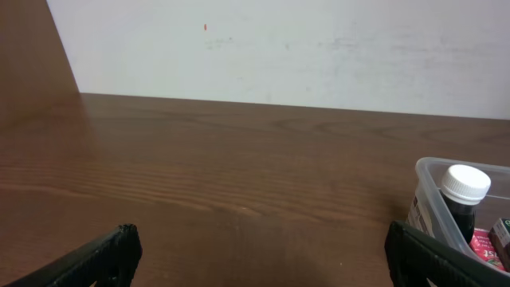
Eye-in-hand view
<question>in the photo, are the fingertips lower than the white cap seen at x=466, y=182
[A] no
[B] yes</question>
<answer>B</answer>
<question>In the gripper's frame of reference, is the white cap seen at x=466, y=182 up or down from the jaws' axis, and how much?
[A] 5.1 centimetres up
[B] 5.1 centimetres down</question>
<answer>B</answer>
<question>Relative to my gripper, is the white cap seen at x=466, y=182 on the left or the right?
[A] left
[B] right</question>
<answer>B</answer>
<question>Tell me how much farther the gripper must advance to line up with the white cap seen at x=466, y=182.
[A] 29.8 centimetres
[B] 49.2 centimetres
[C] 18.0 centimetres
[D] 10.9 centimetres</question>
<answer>D</answer>
